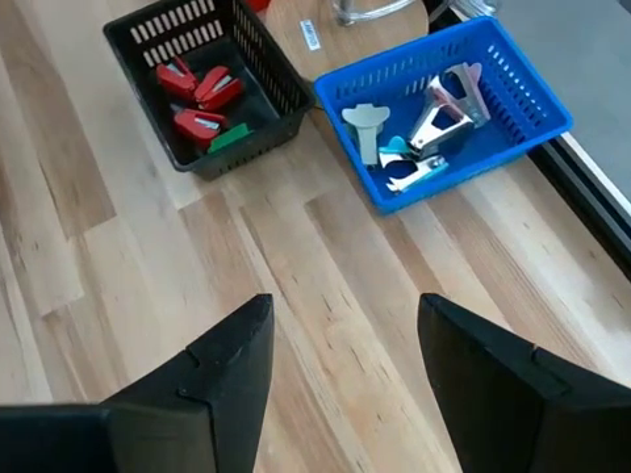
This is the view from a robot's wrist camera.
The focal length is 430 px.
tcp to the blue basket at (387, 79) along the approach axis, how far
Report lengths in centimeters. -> About 26.5 cm.
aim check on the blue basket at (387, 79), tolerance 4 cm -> Nope.
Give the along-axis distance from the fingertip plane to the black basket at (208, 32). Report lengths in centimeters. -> About 32.2 cm.
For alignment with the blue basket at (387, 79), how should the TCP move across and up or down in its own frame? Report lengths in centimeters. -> Right by 4.9 cm, up by 5.4 cm.
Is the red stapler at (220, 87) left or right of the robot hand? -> Left.
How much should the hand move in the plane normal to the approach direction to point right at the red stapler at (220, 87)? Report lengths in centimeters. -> Left by 8.9 cm, up by 4.8 cm.
